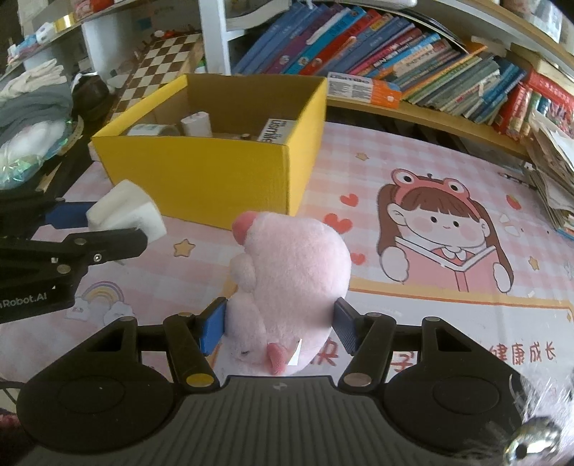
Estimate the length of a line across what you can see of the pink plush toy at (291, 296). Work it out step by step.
Physical size: about 5.2 cm
Edge pixels: (235, 292), (336, 300)
Size in pixels = sqrt((336 - 235)^2 + (300 - 292)^2) = 101 px
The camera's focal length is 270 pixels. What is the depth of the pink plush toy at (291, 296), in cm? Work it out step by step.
Distance from the camera = focal length * physical size / size in pixels = 270 * 5.2 / 101 = 13.9 cm
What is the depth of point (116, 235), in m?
0.13
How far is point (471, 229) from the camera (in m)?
0.30
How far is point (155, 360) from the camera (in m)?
0.21
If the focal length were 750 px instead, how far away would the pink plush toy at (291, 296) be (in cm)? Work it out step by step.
Distance from the camera = focal length * physical size / size in pixels = 750 * 5.2 / 101 = 38.6 cm
